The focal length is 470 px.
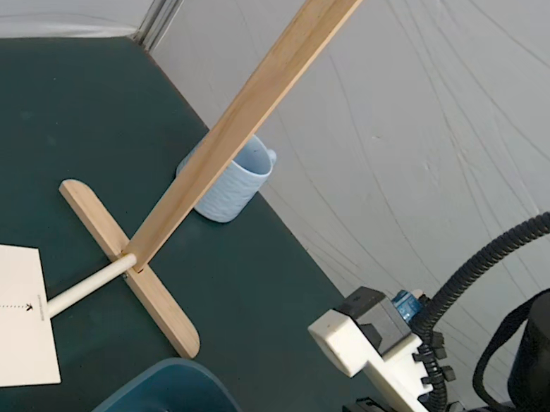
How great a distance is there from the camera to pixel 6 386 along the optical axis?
0.967 ft

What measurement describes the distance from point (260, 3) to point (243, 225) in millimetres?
325

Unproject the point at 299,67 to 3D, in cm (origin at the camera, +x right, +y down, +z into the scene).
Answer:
(1.1, -9.1, 36.7)

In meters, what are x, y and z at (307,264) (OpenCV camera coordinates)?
(0.036, 0.080, 0.724)

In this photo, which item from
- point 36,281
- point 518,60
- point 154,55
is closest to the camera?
point 36,281

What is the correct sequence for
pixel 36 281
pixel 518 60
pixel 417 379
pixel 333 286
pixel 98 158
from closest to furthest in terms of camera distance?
pixel 417 379 → pixel 36 281 → pixel 98 158 → pixel 518 60 → pixel 333 286

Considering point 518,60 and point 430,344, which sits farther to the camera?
point 518,60

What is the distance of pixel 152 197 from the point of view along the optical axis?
58.3 cm

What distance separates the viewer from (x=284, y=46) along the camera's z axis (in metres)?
0.362

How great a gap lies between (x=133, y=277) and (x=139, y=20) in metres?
0.507

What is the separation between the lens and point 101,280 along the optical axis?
0.432 m

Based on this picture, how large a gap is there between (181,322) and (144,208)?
5.91 inches

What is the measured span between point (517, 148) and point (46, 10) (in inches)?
24.14

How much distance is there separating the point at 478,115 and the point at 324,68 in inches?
7.73

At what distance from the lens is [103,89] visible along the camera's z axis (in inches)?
25.54

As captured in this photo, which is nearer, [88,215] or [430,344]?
[430,344]

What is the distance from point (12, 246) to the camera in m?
0.400

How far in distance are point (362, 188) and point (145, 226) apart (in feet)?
1.253

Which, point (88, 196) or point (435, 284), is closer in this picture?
point (88, 196)

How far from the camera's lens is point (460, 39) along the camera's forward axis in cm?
67.4

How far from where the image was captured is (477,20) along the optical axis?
66.4cm

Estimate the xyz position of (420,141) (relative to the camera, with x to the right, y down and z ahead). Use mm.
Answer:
(171, -75, 714)

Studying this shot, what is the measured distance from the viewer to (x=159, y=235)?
0.462m
